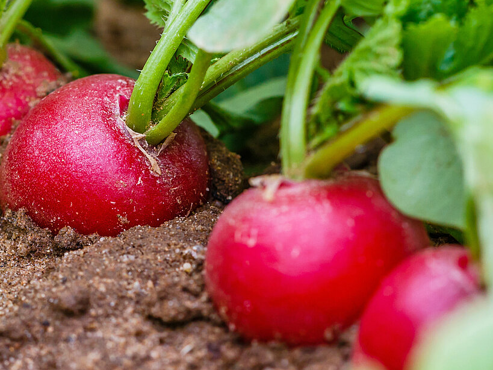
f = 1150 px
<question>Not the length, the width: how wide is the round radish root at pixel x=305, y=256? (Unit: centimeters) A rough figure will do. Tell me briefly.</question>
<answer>3cm or so.</answer>
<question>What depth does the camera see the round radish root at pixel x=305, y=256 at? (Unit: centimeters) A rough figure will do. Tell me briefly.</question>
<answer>The round radish root at pixel x=305, y=256 sits about 17cm away.</answer>
